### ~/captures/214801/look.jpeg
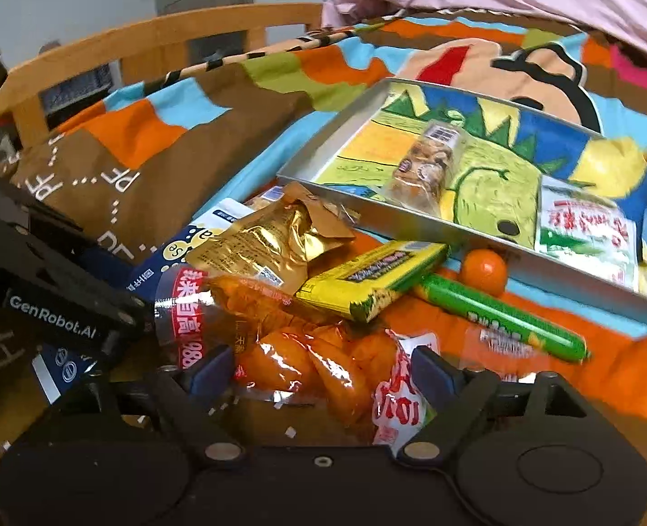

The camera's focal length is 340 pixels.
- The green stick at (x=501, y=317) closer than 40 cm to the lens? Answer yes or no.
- yes
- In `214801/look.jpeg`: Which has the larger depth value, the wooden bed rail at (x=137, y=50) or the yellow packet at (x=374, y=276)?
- the wooden bed rail
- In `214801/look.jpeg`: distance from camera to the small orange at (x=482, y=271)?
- 19.8 cm
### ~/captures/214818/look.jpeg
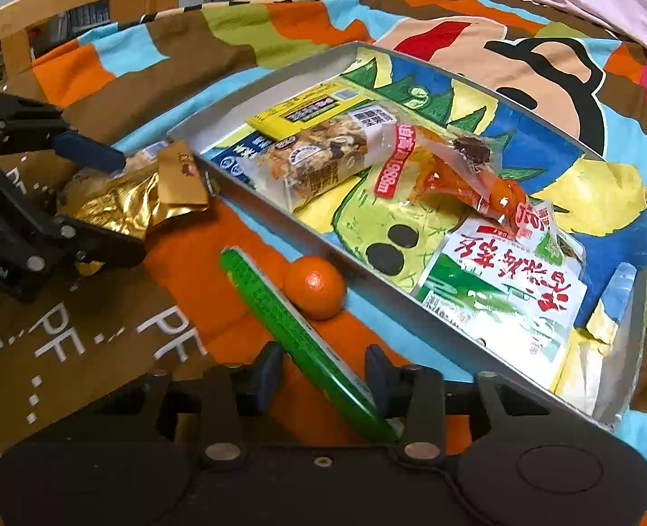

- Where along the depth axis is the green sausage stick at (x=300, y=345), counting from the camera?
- 14.9 cm
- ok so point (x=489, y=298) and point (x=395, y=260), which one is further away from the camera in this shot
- point (x=395, y=260)
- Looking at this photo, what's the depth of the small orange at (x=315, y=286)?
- 16.7 cm
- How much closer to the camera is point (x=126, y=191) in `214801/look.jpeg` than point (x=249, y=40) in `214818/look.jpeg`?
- 8.9 cm
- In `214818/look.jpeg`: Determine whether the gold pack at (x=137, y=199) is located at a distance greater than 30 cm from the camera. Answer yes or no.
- no
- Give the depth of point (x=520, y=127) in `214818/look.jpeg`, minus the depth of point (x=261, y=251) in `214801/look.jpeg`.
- 8.4 cm
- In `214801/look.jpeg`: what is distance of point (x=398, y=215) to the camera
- 23.1 cm
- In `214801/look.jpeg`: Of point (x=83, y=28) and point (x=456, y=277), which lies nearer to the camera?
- point (x=456, y=277)
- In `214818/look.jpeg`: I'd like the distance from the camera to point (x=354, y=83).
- 33.3 cm
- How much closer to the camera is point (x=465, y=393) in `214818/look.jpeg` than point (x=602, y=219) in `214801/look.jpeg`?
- 12.2 cm
